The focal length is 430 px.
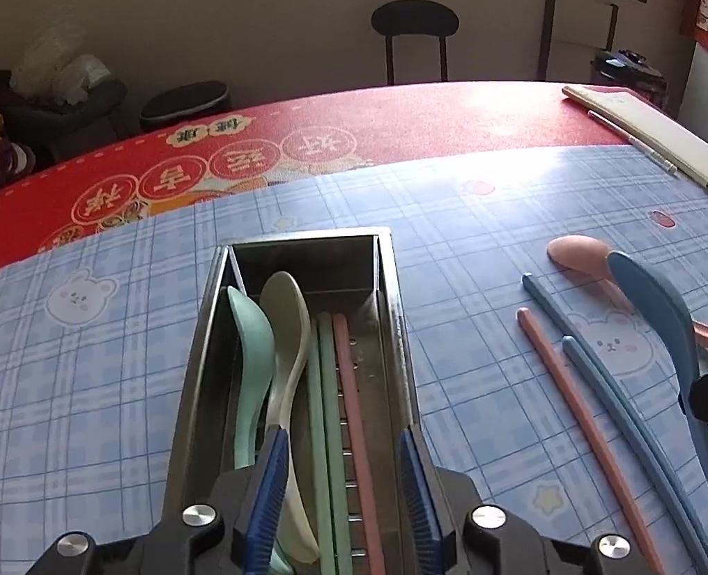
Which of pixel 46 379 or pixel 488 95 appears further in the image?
pixel 488 95

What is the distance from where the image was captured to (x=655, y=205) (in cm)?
33.4

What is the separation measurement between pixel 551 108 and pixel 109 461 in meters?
0.591

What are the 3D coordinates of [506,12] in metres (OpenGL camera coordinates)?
(0.498, 0.906, -1.128)

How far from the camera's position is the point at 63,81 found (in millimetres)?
718

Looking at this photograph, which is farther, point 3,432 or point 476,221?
point 476,221

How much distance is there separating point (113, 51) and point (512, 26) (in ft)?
3.959

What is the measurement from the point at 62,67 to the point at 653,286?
1082mm

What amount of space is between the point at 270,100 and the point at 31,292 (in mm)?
1015

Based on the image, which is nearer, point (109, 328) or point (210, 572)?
point (210, 572)

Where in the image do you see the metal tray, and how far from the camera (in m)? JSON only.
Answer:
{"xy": [205, 351], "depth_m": 0.181}

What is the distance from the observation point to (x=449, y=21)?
101.9 cm

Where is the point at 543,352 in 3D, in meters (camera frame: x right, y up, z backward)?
(0.104, -0.034, -0.219)

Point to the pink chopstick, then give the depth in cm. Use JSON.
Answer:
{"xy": [361, 456], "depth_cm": 18.1}

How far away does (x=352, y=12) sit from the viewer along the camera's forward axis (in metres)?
1.028

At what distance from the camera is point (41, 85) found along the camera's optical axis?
701 mm

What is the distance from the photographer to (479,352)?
8.82 inches

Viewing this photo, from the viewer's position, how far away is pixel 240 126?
1.474ft

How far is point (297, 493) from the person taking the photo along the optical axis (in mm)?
157

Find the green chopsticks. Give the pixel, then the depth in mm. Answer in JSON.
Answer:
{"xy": [327, 455], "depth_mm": 182}
